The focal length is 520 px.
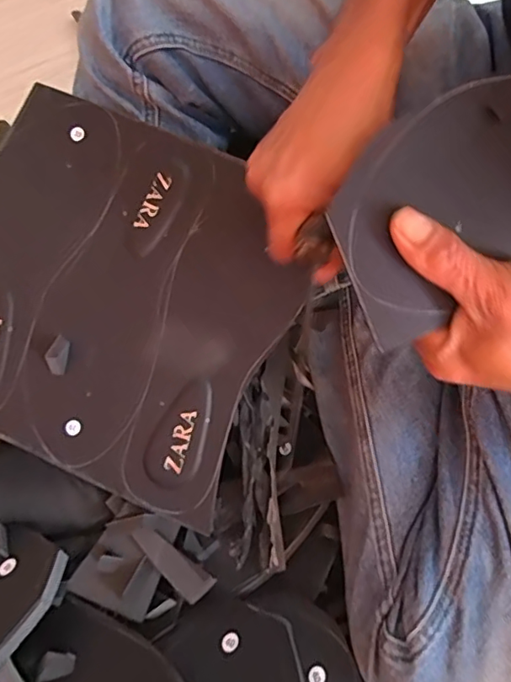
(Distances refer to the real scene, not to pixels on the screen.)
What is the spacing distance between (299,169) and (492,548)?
0.821 ft

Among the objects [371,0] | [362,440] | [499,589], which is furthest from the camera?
[362,440]

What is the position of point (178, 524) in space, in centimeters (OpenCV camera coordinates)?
(-5.2, 12.9, 41.8)

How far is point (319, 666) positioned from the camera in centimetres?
37.5

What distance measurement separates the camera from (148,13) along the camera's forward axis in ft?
1.19

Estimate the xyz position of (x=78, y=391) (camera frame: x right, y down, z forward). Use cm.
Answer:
(-12.9, 3.4, 42.3)

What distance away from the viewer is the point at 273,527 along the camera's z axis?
41.1cm

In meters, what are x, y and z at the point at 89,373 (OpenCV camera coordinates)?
(-0.121, 0.020, 0.421)

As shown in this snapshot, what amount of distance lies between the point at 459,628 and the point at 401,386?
14.8cm

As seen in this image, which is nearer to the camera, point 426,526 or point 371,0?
point 371,0

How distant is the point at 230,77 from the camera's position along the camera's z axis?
1.288 ft

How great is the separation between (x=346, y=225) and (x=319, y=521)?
267mm

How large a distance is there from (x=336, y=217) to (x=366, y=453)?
204 millimetres

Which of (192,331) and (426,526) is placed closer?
(426,526)

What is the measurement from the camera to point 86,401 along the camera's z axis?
42.3 centimetres

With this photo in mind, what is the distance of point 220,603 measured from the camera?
405 millimetres

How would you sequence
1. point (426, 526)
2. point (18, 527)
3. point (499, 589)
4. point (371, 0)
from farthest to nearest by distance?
point (18, 527) > point (426, 526) > point (499, 589) > point (371, 0)

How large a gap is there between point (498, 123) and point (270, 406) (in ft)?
0.93

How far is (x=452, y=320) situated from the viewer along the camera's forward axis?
23.2 centimetres

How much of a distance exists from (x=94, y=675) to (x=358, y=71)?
0.40 m

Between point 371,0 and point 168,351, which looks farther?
point 168,351

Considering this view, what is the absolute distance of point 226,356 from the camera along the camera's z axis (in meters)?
0.40

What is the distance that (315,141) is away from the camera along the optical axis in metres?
0.25
